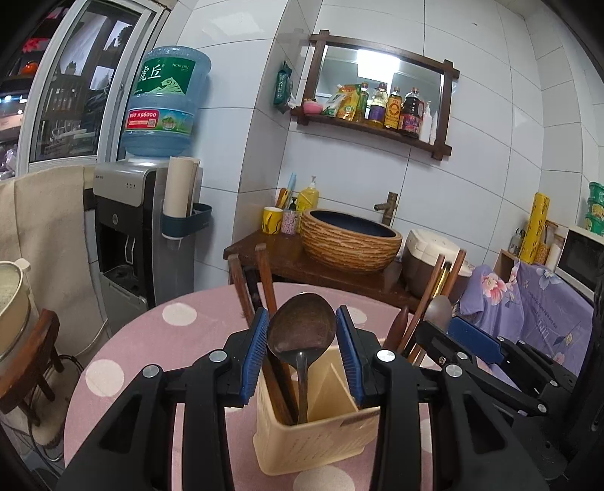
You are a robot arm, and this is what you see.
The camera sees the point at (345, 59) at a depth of 33.1 in.
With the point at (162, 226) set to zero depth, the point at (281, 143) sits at 15.6 in.
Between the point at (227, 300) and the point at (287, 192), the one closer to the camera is the point at (227, 300).
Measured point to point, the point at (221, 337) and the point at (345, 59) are 49.8 in apart.
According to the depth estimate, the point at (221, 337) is 14.5 in from the camera.
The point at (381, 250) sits 27.4 in from the camera.
